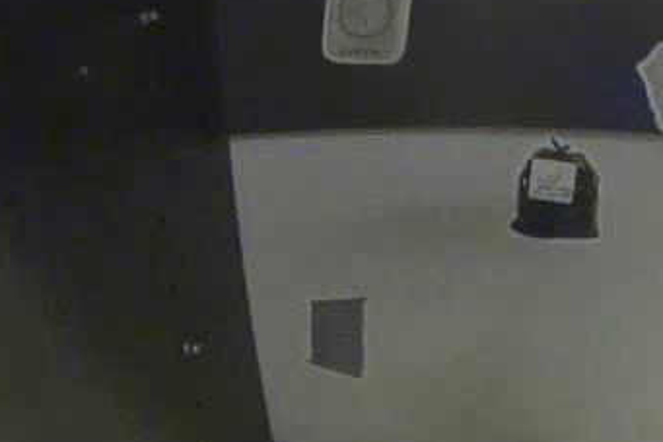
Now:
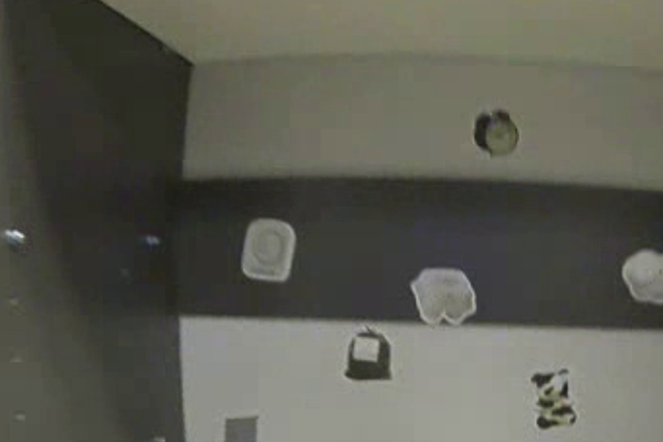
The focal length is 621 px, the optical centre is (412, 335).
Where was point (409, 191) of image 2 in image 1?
out of view
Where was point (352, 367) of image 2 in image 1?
[528, 213]
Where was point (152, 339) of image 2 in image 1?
[170, 181]
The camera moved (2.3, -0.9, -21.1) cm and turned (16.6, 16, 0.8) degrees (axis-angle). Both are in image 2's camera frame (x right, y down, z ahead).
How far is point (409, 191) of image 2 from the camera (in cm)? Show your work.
In image 1: out of view, so can't triangulate
Depth ≈ 45.2 cm
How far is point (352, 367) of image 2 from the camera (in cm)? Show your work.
In image 1: (528, 213)
Lens distortion: too large to triangulate
Depth ≈ 47.7 cm
